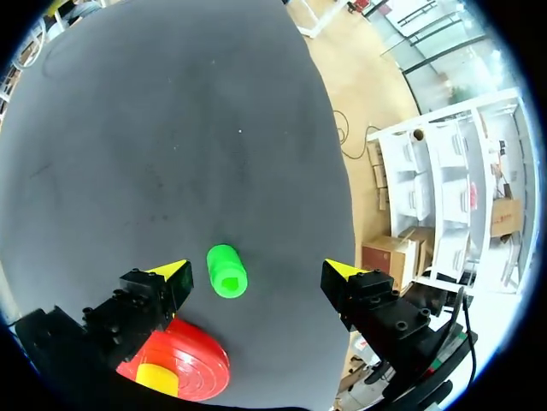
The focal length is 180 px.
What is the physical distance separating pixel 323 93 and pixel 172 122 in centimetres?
17.1

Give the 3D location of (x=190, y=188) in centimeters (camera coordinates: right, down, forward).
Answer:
(-6.1, -1.0, 14.3)

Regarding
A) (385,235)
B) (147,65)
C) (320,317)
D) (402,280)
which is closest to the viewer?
(147,65)

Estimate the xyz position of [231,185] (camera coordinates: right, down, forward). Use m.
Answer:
(-0.028, -0.013, 0.153)

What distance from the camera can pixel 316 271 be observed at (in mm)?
177

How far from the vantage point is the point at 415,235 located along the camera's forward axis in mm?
930

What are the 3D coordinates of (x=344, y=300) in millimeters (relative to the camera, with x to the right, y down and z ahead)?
(40, 49, 72)

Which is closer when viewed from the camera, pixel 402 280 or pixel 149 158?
pixel 149 158

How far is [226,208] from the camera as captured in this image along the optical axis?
0.497 ft

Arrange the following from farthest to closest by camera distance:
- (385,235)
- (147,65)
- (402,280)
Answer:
(385,235), (402,280), (147,65)

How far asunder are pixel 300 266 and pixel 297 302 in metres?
0.044

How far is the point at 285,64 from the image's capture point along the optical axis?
0.553ft

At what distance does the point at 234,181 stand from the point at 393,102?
2.148 metres

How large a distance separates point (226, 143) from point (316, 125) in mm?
98

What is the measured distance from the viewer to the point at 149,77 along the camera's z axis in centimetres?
12.6

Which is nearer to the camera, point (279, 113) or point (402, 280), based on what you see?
point (279, 113)

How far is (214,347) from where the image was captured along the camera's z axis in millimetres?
141

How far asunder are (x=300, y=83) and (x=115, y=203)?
22.7 centimetres

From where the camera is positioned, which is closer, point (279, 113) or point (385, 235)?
point (279, 113)

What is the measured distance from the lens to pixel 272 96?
0.164 metres

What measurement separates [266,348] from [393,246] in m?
1.195

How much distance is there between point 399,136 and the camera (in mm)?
1019

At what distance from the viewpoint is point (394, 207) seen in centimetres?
110.5
